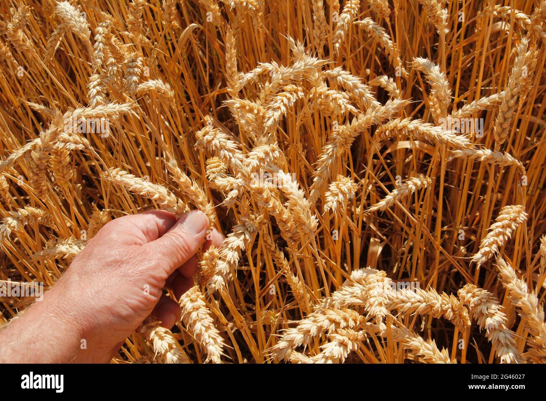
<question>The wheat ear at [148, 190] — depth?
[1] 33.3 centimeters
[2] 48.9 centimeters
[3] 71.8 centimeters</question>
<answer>[2] 48.9 centimeters</answer>
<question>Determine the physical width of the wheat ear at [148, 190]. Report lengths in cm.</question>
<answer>1.4 centimeters</answer>
